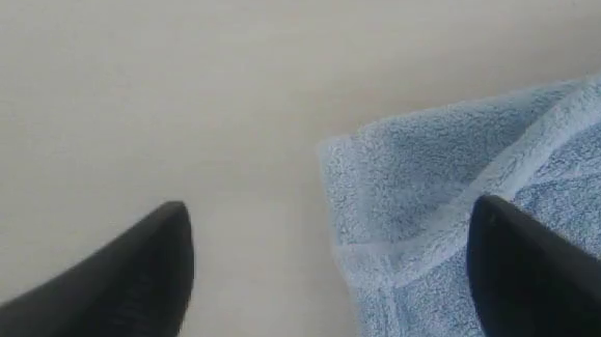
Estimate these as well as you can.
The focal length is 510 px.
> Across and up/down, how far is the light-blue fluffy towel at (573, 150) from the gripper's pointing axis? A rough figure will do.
Right 11 centimetres / down 3 centimetres
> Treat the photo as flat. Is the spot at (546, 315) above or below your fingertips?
Below
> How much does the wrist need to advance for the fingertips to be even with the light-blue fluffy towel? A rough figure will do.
13 centimetres
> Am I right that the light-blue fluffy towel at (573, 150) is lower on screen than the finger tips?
No
